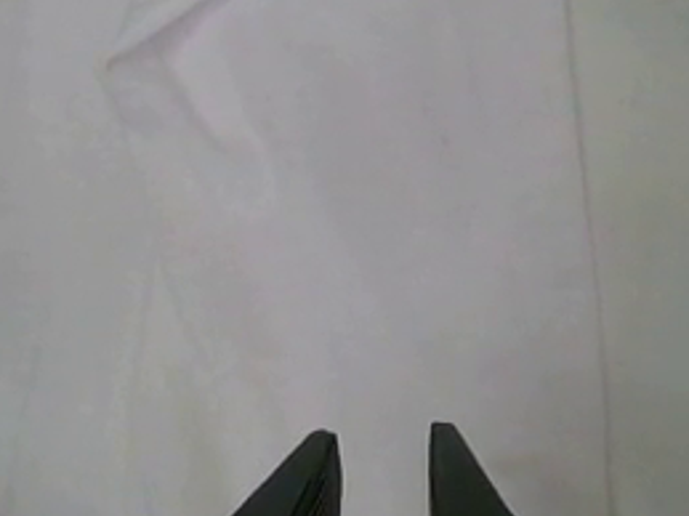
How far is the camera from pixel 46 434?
0.992ft

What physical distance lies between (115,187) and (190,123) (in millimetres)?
31

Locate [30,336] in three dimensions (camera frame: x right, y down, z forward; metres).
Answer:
(-0.091, 0.023, 0.309)

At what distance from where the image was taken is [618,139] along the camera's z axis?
212 mm

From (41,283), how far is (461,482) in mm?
215

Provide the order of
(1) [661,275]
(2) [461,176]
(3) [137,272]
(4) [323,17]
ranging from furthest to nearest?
(3) [137,272] → (4) [323,17] → (2) [461,176] → (1) [661,275]

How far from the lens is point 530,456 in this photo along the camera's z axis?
0.22 metres

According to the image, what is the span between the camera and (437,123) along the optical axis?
23.6cm

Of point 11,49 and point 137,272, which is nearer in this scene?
point 137,272

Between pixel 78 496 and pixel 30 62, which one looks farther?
pixel 30 62

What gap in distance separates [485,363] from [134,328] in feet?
0.35

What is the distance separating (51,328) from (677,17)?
191 mm

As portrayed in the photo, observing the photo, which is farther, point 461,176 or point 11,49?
point 11,49

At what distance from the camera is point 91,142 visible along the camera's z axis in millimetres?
300

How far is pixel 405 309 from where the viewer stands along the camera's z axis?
237 mm

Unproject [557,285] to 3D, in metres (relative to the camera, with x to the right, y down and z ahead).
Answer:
(0.045, 0.006, 0.217)

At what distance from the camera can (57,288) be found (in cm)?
30.4

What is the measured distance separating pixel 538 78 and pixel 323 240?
6.5 cm

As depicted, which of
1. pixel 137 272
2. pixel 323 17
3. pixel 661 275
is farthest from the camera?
pixel 137 272

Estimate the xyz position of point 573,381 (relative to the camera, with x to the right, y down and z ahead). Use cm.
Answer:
(4.7, 2.6, 21.4)

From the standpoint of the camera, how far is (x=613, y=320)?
8.26 inches

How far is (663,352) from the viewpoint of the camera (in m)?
0.20

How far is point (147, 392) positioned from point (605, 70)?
5.73 inches
